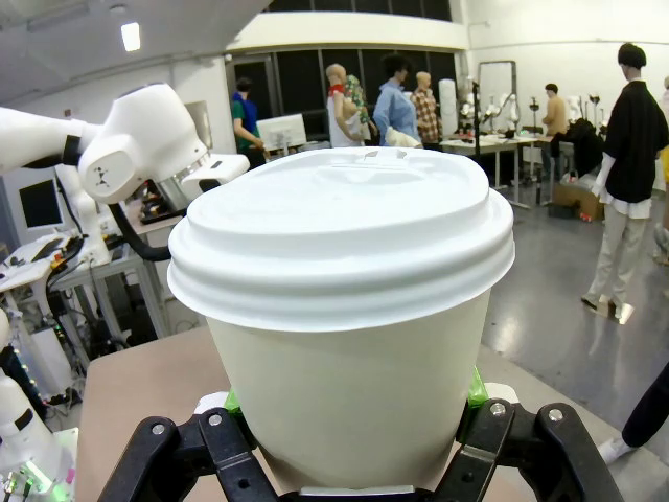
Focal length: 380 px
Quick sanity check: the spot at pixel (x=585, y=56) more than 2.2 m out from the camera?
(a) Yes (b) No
(a)
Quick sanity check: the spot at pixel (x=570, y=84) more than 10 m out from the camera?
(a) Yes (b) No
(b)
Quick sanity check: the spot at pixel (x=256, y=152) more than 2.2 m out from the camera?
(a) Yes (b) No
(a)
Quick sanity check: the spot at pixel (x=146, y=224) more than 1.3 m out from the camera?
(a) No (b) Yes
(b)
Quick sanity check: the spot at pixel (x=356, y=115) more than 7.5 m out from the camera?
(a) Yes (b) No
(b)
